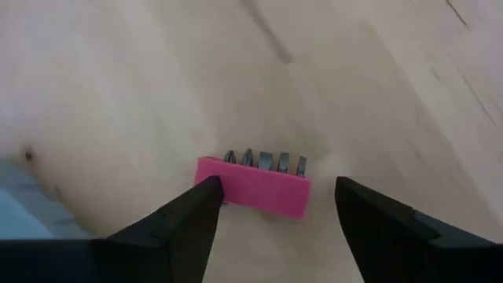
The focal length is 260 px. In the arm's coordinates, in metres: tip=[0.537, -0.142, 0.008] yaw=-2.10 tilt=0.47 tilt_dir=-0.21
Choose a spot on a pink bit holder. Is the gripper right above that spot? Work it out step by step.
Pink bit holder: pixel (253, 186)
Spot straight below the gripper: (278, 186)
Error right in the picture ≈ -0.011 m
Error up in the picture ≈ 0.001 m
Picture right, in the arm's axes = (cos(yaw), sin(yaw)) = (cos(-2.10), sin(-2.10)) = (-0.505, -0.863)
Picture up, in the arm's axes = (-sin(yaw), cos(yaw)) = (0.863, -0.505)
Move = error right × picture right + error up × picture up = -0.011 × (-0.505, -0.863) + 0.001 × (0.863, -0.505) = (0.006, 0.009) m
Target = tip + move = (0.537, -0.142) + (0.006, 0.009) = (0.543, -0.133) m
Length of the move = √(0.006² + 0.009²) = 0.011 m
Lined up (within 0.02 m)? 0.011 < 0.02, so yes
